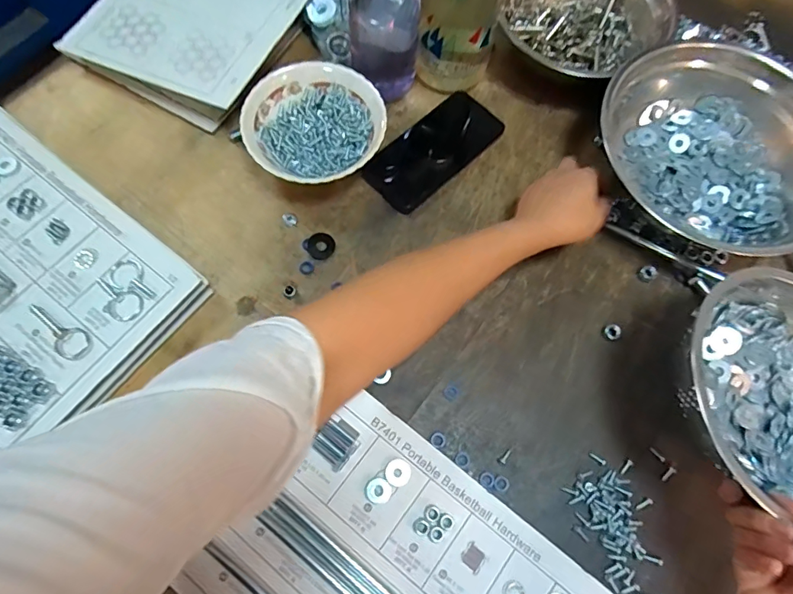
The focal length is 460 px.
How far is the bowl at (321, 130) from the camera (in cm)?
50.6
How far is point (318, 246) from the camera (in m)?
0.491
